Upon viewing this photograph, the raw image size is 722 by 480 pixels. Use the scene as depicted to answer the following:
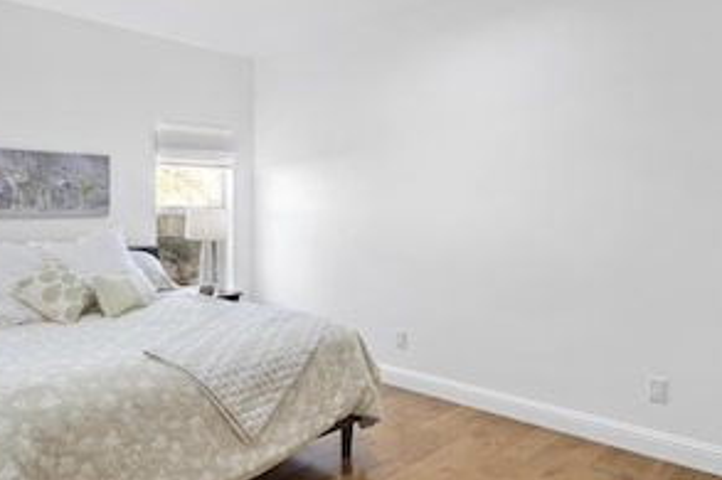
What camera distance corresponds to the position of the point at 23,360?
6.98ft

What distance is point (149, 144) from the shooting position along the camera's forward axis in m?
4.39

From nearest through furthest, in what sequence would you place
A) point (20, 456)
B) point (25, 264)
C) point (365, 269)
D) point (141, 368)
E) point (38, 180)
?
point (20, 456)
point (141, 368)
point (25, 264)
point (38, 180)
point (365, 269)

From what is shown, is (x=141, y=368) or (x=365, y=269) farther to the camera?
(x=365, y=269)

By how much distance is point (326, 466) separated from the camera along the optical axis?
9.71 ft

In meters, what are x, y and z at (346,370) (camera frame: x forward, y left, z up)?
(2.90, 0.11, -0.63)

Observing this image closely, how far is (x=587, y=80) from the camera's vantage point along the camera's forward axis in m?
3.42

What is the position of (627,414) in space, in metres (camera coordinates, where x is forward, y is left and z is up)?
(3.38, -1.36, -0.92)

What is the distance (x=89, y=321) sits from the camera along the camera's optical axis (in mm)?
2969

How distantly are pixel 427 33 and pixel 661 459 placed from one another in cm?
282

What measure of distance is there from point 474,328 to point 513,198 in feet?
2.86

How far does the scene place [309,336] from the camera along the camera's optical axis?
2.77m

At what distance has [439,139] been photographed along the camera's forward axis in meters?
4.01

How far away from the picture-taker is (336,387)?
285 cm

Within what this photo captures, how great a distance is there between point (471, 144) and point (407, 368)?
161cm

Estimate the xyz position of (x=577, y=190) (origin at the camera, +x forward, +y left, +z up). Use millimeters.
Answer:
(3481, -1159, 286)

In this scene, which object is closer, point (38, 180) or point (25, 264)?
point (25, 264)

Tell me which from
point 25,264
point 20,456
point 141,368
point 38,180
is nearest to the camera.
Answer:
point 20,456

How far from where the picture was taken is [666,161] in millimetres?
3222

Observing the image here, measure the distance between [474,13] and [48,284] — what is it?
3034mm

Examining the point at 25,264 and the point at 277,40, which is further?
the point at 277,40

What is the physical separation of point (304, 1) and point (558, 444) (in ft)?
10.0

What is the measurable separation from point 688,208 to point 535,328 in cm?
103
